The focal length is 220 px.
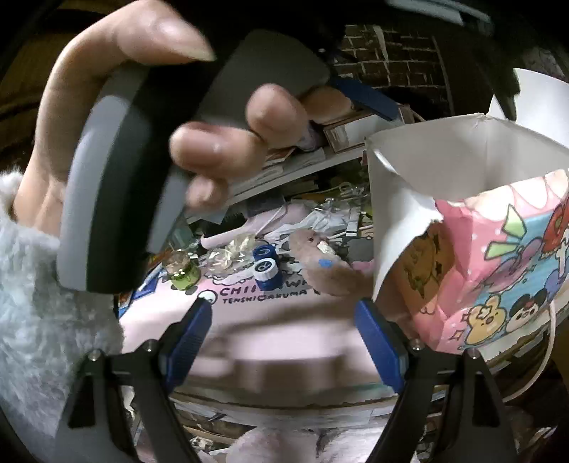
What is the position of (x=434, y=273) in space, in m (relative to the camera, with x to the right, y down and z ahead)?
(0.099, 0.022, 0.118)

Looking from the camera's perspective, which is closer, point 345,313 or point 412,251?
point 412,251

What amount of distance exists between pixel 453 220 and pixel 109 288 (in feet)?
0.413

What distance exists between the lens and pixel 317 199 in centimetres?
37.6

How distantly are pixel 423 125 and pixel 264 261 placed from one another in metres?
0.229

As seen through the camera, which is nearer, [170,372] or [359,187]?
[170,372]

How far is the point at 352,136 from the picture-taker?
12.60 inches

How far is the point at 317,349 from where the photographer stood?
166mm

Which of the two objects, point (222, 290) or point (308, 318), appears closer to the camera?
point (308, 318)

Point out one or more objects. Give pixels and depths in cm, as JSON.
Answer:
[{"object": "pinkish plush", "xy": [320, 264], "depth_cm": 19.8}, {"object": "small green bottle", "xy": [183, 272], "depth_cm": 29.1}, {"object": "pink mat", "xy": [285, 321], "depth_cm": 20.4}]

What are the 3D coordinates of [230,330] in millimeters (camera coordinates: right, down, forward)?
(-58, 95, 212)

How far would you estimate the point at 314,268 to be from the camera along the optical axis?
198 mm

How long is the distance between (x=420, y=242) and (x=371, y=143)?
9.0 centimetres

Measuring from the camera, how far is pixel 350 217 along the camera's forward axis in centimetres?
31.4

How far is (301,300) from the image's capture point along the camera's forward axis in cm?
22.1

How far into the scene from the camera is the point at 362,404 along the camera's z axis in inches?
4.49

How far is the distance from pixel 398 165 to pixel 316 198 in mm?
207

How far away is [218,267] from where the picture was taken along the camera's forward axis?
310 mm
